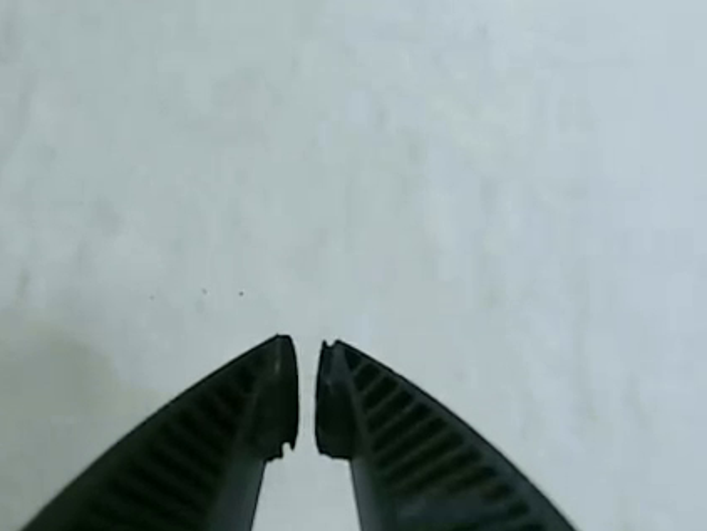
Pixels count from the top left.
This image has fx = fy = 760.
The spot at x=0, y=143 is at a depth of 0.221m.
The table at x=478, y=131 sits 0.274m from the camera.
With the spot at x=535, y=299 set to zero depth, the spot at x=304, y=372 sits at -0.034m.
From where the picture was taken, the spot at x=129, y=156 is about 0.230m away.
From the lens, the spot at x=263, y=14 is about 0.275m away.
